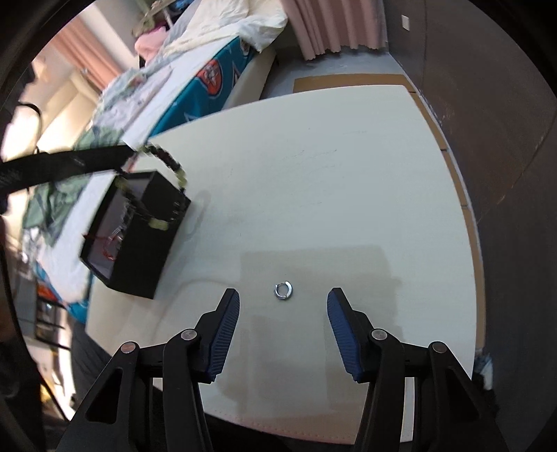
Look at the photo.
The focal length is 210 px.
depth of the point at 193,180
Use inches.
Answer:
About 9.1 inches.
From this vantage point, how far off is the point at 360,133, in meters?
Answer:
About 0.184 meters.
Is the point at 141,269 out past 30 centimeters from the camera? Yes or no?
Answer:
No.
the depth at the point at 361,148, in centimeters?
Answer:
About 17.6 centimeters.
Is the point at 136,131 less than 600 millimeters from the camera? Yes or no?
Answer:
Yes.
